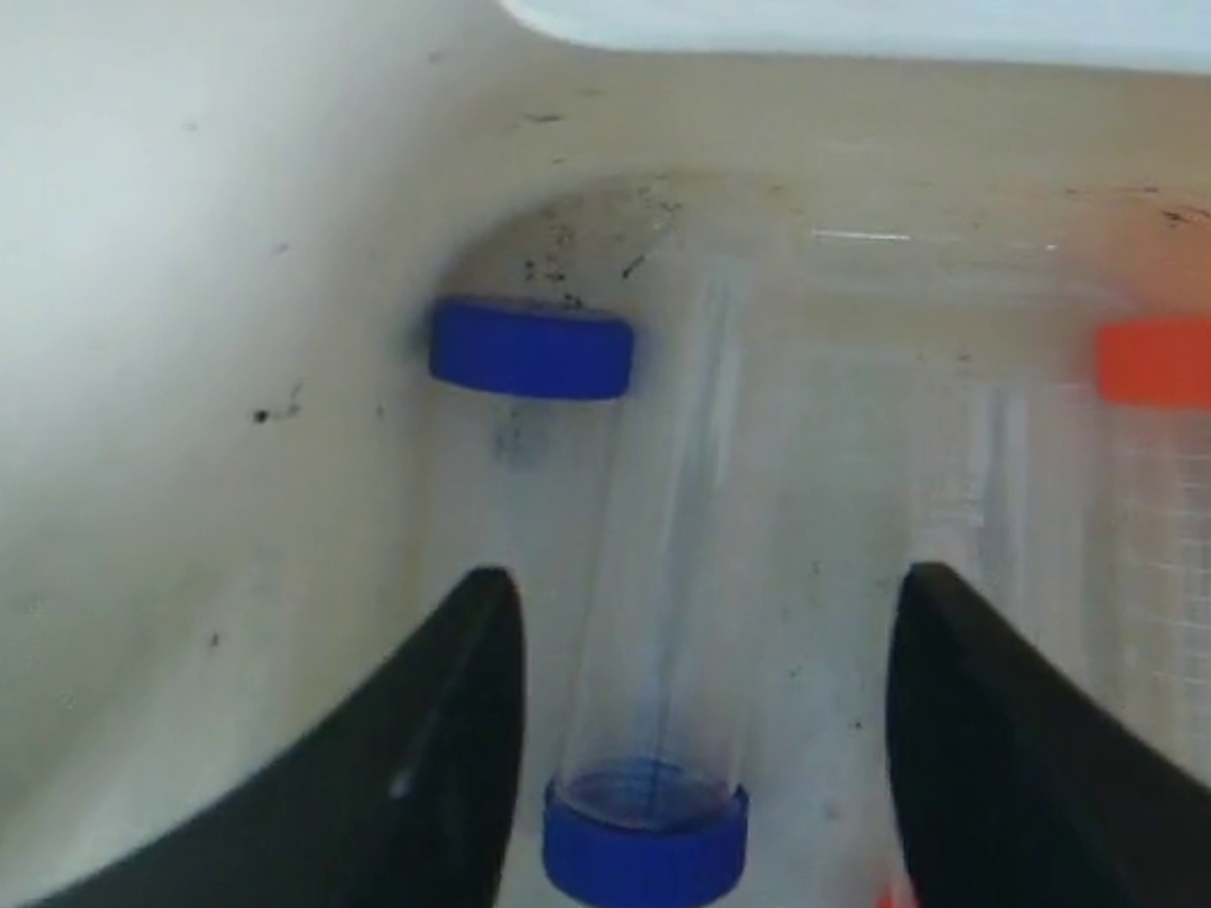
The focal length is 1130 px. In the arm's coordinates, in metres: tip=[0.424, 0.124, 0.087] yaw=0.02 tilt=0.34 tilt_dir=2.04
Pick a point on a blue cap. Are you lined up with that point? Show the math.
Blue cap: at (517, 349)
Spot straight below the gripper: (766, 520)
Gap right in the image ≈ -0.041 m
Gap up in the image ≈ 0.027 m
Image right, in the arm's axes = (cos(yaw), sin(yaw)) = (cos(0.02), sin(0.02)) = (1.000, 0.020)
Image up, in the arm's axes = (-sin(yaw), cos(yaw)) = (-0.020, 1.000)
Move = gap right · image right + gap up · image up = -0.041 · (1.000, 0.020) + 0.027 · (-0.020, 1.000) = (-0.042, 0.026) m
Goal = tip + move = (0.424, 0.124) + (-0.042, 0.026) = (0.382, 0.150) m
Length of the move = √((-0.042)² + 0.026²) = 0.049 m
Lined up (within 0.02 m)? 0.049 ≥ 0.02, so no
